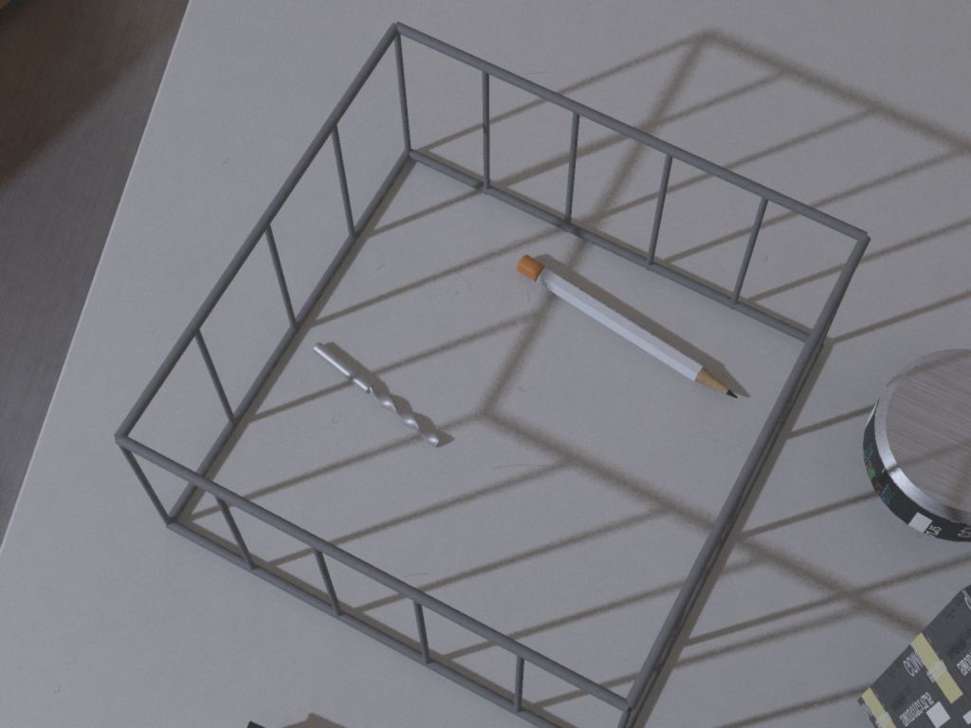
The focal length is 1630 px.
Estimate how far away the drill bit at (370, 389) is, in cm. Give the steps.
Real span: about 7.8 cm
Edge pixels: (314, 345), (438, 444)
Span in pixels = sqrt((438 - 314)^2 + (444 - 345)^2) = 159 px
Distance = focal length * real span / span in pixels = 1630 * 7.8 / 159 = 80.0 cm
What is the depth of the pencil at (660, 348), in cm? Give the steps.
Real span: about 12.5 cm
Edge pixels: (519, 260), (737, 397)
Span in pixels = sqrt((737 - 519)^2 + (397 - 260)^2) = 257 px
Distance = focal length * real span / span in pixels = 1630 * 12.5 / 257 = 79.3 cm
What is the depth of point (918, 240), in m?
0.812
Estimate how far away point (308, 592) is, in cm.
73.6
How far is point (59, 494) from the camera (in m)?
0.761
